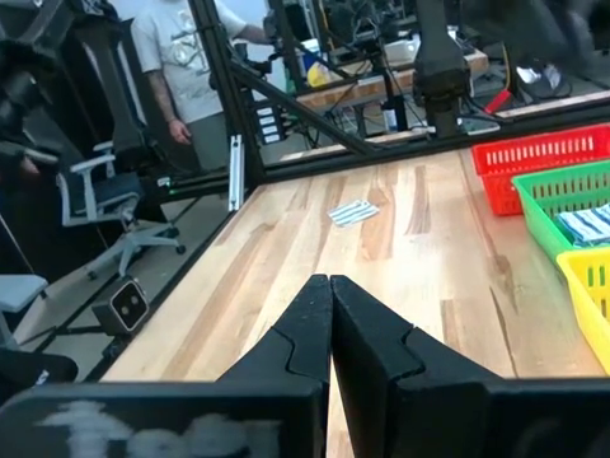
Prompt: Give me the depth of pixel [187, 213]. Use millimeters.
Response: 3535 mm

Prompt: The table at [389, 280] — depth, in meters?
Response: 0.42 m

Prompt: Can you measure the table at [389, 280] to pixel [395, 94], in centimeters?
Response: 143 cm

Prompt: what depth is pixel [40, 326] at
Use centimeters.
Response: 246 cm

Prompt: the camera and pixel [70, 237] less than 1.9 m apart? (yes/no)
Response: no

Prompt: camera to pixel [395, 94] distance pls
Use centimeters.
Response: 169 cm

